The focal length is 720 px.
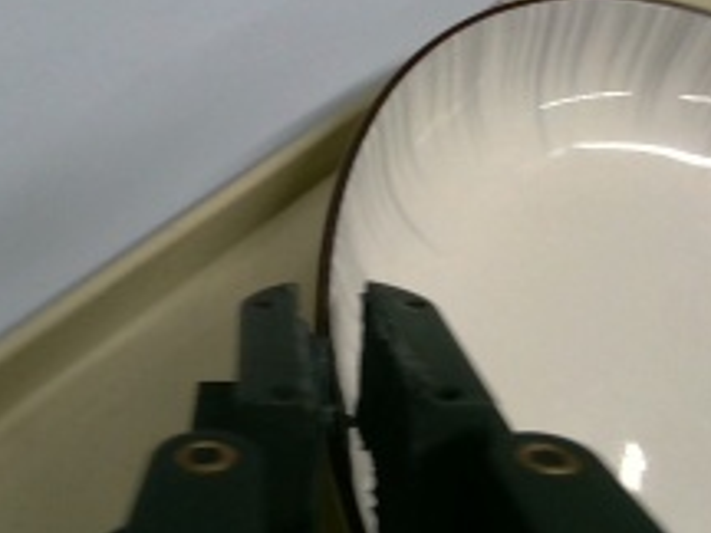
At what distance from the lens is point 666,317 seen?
0.175m

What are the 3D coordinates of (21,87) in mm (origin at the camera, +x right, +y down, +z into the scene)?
(-73, -40, 151)

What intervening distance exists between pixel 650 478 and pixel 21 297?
12.9 cm

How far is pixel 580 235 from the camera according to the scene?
175mm

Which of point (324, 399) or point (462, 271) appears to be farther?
point (462, 271)

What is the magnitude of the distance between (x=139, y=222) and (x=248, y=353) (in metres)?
0.070

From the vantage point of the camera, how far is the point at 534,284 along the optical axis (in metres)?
0.165

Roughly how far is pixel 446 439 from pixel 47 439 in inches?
2.97

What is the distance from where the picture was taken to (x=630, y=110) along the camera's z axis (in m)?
0.182

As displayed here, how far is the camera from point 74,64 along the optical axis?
15.8cm

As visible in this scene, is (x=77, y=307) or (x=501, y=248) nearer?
(x=77, y=307)

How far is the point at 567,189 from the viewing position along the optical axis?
17.7 centimetres

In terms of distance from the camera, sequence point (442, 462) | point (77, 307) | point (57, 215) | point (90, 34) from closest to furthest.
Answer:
point (442, 462) < point (77, 307) < point (57, 215) < point (90, 34)

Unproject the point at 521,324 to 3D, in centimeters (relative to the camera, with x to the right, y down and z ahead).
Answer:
(3.5, 1.2, 15.7)

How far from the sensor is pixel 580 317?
16.7 cm

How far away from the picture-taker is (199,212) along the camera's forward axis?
0.447 feet

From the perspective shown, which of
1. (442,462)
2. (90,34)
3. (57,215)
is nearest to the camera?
(442,462)

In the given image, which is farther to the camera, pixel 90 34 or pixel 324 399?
pixel 90 34

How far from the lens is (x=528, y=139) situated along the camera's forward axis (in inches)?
6.77

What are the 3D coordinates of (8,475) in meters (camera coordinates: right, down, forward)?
(-0.058, 0.035, 0.111)

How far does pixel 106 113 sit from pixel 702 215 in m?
0.146

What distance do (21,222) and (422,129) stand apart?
81mm

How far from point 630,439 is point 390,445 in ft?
0.291
